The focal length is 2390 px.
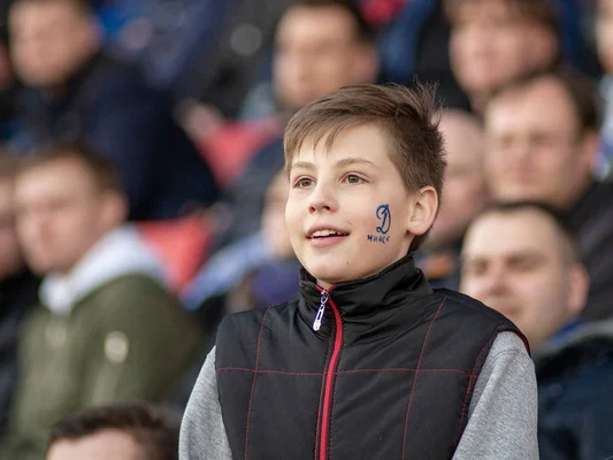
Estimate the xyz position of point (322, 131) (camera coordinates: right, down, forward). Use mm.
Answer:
(30, -185, 4508)

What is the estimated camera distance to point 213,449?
4.54 m

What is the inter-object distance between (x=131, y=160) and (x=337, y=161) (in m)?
8.32

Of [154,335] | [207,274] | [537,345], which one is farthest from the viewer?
[207,274]

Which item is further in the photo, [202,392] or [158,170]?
[158,170]

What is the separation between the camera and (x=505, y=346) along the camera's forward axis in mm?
4338

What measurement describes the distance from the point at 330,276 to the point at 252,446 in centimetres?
35

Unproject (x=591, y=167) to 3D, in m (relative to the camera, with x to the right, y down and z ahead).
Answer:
(1.14, -0.25, 9.56)

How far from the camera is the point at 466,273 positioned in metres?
7.74

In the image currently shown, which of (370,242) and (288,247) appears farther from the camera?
(288,247)

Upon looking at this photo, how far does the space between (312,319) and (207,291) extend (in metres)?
6.11

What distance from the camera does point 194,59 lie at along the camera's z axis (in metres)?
15.4

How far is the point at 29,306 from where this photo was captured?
34.8 feet

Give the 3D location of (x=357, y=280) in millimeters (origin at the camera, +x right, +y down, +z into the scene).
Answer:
(96, 95, 4539)

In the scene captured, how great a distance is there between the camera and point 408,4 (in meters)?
14.1

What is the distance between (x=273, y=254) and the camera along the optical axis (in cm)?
1019

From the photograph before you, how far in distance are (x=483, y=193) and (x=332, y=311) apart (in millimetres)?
5353

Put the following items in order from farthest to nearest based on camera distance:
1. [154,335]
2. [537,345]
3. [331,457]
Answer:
[154,335] > [537,345] > [331,457]

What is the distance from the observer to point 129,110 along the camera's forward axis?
1322 cm

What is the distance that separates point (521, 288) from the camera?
7.59 metres

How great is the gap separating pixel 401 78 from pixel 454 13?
3.50ft

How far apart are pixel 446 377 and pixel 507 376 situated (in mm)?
112

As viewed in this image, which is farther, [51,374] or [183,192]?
[183,192]
